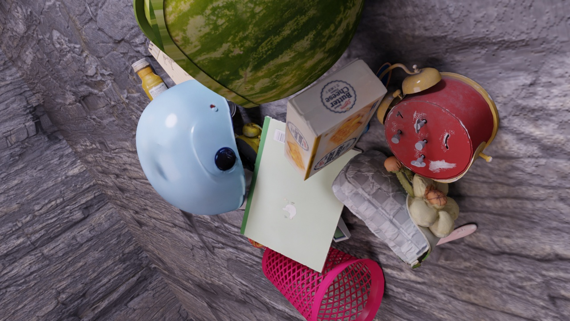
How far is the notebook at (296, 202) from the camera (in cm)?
73.9
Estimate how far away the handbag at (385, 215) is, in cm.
58.9
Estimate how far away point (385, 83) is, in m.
0.571
